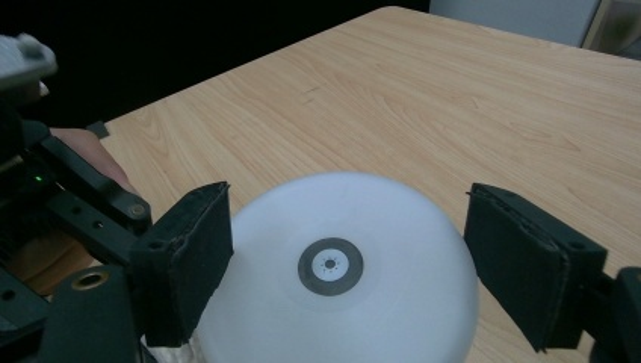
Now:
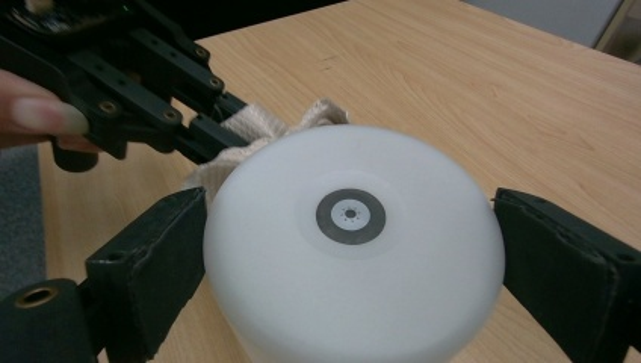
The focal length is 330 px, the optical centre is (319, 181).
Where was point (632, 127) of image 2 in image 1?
[618, 122]
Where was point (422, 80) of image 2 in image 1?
[403, 100]
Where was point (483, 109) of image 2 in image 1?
[465, 122]
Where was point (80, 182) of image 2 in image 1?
hidden
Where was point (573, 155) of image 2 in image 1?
[560, 158]
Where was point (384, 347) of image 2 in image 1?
out of view
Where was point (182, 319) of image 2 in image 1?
out of view
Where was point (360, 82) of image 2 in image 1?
[342, 110]
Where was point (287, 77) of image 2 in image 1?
[272, 115]
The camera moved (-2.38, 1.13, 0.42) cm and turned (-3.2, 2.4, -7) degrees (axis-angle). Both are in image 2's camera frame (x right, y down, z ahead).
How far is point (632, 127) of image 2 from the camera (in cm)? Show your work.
Same point in image 1: (618, 122)
Lens distortion: small
Corrected for the turn = (618, 122) rotated by (3.2, -2.4, 7) degrees = (602, 141)
Shift in x = 602 - 632 = -30 px
Pixels from centre = 602 - 319 = 283 px
Depth = (focal length * move right - pixels from centre * move ahead) / shift = (330 * (-2.38) - 283 * 0.42) / (-30) = (-785.4 - 118.86) / (-30) = -904.26 / (-30) = 30.1 cm
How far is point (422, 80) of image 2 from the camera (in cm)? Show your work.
Same point in image 1: (403, 100)
Lens distortion: small
Corrected for the turn = (403, 100) rotated by (3.2, -2.4, 7) degrees = (400, 91)
Shift in x = 400 - 422 = -22 px
Pixels from centre = 400 - 319 = 81 px
Depth = (focal length * move right - pixels from centre * move ahead) / shift = (330 * (-2.38) - 81 * 0.42) / (-22) = (-785.4 - 34.02) / (-22) = -819.42 / (-22) = 37.2 cm
